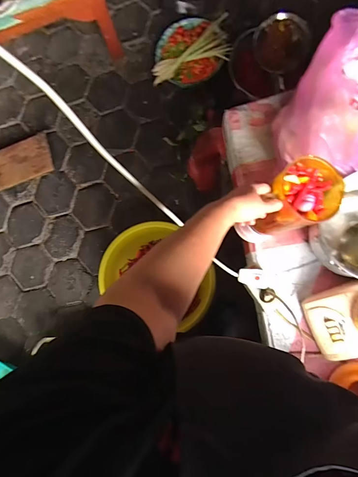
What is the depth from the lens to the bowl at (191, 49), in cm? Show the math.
Edges: (156, 53), (229, 53)
Real size across the view ≈ 29.6 cm
Apparent size = 229 - 156 = 73 px
Focal length ≈ 300 px
Distance = focal length * real size / apparent size = 300 * 29.6 / 73 = 121.6 cm
